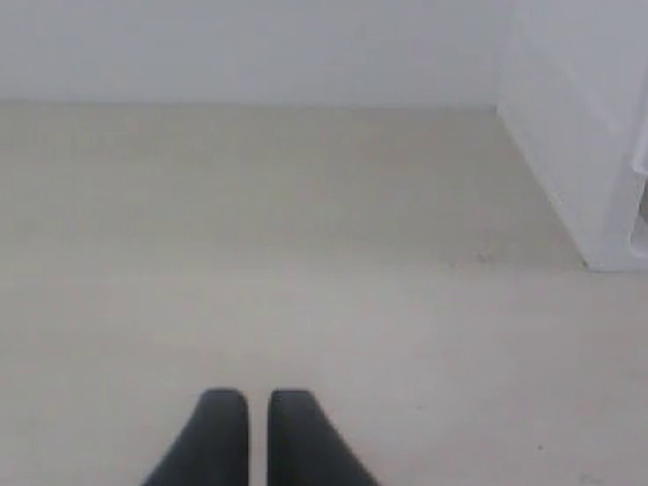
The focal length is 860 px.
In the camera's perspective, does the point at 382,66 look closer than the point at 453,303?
No

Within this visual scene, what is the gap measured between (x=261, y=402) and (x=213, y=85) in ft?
1.797

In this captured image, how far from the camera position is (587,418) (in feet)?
1.283

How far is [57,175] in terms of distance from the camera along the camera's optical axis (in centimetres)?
55.6

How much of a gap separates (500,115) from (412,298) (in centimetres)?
24.0

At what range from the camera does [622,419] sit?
39.2cm

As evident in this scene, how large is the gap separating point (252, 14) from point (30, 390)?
1.075 feet

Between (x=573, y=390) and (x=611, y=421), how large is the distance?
0.90 inches

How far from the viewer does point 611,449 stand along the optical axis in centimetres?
37.5

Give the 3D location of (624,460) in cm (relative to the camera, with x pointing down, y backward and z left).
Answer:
(9.0, -37.1, -12.4)

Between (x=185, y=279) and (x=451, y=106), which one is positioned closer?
(x=185, y=279)

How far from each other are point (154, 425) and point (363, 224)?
20.0 centimetres

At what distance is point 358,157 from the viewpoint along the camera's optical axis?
595mm

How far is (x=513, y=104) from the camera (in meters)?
0.619

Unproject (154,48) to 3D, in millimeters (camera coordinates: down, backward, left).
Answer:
(-139, -615, 122)

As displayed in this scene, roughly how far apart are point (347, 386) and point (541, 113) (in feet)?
0.844

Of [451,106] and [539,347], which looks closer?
[539,347]

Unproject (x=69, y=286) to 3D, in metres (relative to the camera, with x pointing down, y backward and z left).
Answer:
(0.023, -0.452, 0.135)

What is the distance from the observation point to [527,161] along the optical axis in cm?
59.4

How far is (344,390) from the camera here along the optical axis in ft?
1.298

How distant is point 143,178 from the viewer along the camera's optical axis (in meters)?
0.556
